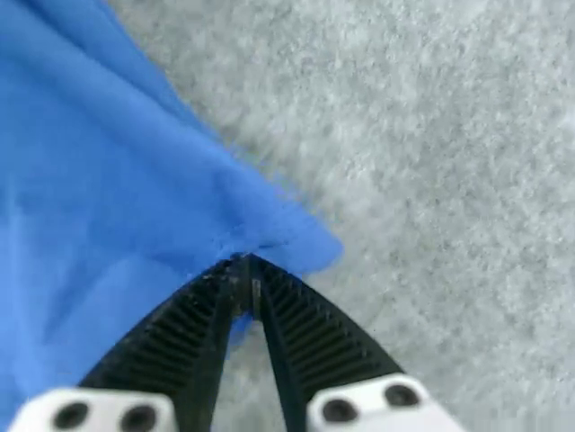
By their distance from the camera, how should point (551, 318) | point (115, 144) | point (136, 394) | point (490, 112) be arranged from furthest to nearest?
point (551, 318) > point (490, 112) > point (115, 144) > point (136, 394)

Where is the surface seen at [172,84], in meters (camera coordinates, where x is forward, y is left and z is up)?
(0.121, 0.033, 0.037)

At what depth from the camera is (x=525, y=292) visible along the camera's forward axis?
0.550ft

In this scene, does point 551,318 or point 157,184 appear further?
point 551,318

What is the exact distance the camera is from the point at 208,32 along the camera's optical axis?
0.393 feet

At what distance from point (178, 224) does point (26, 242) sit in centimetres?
4.4

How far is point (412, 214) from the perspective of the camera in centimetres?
14.9

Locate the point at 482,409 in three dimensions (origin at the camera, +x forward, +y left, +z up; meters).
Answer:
(0.180, -0.088, -0.088)

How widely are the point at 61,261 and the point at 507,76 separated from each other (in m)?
0.158

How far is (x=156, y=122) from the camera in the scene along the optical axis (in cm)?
11.7

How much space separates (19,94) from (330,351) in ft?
0.345

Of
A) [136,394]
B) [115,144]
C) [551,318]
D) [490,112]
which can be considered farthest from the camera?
[551,318]

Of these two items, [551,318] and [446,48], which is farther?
[551,318]

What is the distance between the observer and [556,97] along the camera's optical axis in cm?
14.7

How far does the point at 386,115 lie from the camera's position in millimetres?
137

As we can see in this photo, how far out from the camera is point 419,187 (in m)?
0.146

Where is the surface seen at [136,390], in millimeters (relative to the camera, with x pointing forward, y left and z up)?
(80, 28, -35)

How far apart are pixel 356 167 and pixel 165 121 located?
64mm

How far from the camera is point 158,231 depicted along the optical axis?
12.9cm

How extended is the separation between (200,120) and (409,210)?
80 mm

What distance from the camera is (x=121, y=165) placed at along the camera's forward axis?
4.78 inches

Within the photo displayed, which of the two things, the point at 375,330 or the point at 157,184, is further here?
the point at 375,330

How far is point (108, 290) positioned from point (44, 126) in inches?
2.06
